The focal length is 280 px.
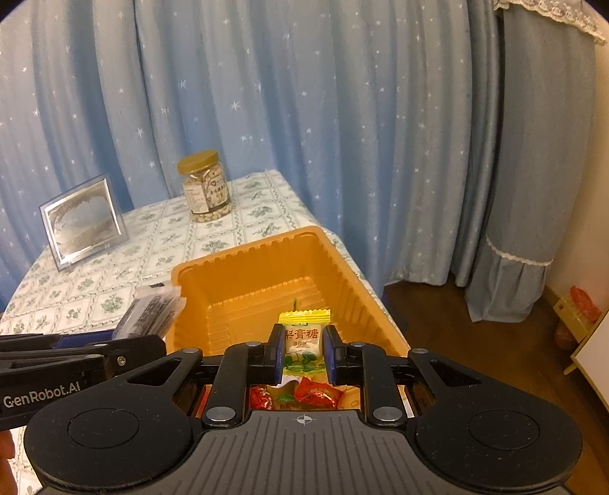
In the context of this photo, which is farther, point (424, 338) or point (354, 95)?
point (424, 338)

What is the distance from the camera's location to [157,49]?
541 millimetres

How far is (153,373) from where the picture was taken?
0.246 feet

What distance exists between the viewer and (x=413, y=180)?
1.109m

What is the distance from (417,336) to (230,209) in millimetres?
994

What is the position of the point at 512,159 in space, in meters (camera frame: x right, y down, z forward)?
(0.767, -0.384, 0.785)

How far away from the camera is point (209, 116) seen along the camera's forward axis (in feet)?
2.448

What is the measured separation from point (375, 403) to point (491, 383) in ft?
0.113

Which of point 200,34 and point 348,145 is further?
point 348,145

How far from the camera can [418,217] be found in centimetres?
121.2

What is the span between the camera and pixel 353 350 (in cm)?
9.9

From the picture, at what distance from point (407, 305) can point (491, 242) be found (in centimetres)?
51.6

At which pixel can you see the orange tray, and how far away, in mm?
(244, 267), 388 mm

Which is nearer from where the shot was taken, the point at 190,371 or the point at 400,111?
the point at 190,371

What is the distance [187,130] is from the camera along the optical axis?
754 mm

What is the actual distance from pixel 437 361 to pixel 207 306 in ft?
1.170

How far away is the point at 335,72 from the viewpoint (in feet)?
2.486

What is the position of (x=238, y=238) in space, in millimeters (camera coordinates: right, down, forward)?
(-121, -48, 524)
